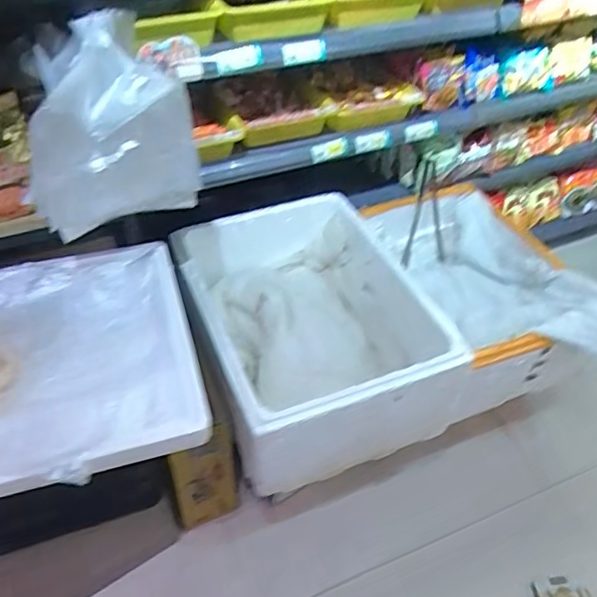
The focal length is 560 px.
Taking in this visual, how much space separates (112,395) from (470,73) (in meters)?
1.078

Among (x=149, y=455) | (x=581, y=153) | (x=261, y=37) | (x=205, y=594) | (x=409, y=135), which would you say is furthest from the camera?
(x=581, y=153)

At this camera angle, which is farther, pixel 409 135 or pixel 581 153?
pixel 581 153

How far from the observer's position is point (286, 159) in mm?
1266

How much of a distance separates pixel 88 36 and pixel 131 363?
48.3cm

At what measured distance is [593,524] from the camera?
1439 mm

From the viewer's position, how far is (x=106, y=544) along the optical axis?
40.65 inches

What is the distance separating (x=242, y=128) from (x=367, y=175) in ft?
1.657

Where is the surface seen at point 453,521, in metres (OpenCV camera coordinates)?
(0.358, 0.517, 1.293)

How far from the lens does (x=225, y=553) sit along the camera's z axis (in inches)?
48.51

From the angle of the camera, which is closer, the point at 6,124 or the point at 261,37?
the point at 6,124

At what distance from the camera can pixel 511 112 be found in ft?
4.823

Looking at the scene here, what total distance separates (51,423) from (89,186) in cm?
36.3

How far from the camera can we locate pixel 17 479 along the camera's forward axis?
2.426 ft

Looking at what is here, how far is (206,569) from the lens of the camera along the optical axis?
3.986ft

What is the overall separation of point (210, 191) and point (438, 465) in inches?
33.90

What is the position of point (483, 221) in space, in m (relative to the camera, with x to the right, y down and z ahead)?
(0.453, -0.190, 1.380)

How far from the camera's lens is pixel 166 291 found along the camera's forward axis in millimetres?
1003

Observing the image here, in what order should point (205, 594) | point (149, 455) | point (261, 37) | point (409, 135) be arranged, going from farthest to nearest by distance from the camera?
point (409, 135)
point (205, 594)
point (261, 37)
point (149, 455)

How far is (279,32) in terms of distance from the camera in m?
1.054

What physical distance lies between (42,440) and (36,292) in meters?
0.297

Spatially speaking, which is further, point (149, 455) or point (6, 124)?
point (6, 124)

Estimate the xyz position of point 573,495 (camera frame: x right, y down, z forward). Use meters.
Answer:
(0.696, 0.498, 1.423)
